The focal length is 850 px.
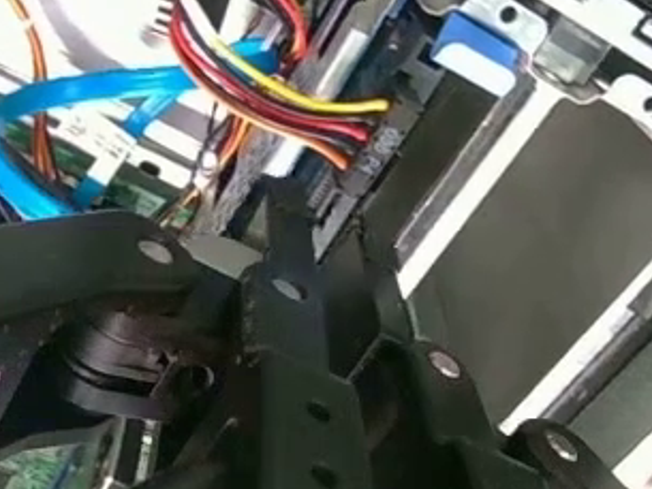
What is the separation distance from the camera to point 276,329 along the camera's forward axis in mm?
112

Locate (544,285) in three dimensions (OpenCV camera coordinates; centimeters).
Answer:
(6.5, 1.2, 26.0)

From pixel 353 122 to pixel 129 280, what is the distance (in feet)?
0.278

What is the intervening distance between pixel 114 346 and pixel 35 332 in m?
0.016

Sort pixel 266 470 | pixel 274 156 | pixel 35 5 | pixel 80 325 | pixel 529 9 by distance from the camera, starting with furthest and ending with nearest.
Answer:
pixel 35 5 → pixel 274 156 → pixel 529 9 → pixel 80 325 → pixel 266 470

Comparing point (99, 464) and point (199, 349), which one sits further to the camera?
point (99, 464)

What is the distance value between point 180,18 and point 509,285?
0.484 ft

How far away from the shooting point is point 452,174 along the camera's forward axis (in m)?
0.191

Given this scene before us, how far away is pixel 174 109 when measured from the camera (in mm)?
337

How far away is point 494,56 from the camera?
16.9 cm

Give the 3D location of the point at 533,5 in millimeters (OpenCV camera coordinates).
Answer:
(39, -45, 168)

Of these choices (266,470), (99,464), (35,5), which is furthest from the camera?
(99,464)

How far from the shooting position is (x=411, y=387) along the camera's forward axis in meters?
0.117

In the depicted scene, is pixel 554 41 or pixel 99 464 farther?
pixel 99 464

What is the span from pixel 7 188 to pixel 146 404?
0.306 ft

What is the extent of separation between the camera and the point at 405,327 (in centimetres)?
13.2

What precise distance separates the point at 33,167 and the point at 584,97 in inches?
7.10

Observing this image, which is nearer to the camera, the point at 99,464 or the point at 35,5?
the point at 35,5

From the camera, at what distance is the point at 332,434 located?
87 millimetres

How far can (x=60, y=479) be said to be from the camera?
40.2 cm

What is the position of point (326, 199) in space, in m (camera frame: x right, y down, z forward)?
(0.000, -0.010, 0.193)

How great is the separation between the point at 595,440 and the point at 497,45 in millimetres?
94

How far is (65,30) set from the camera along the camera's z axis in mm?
322
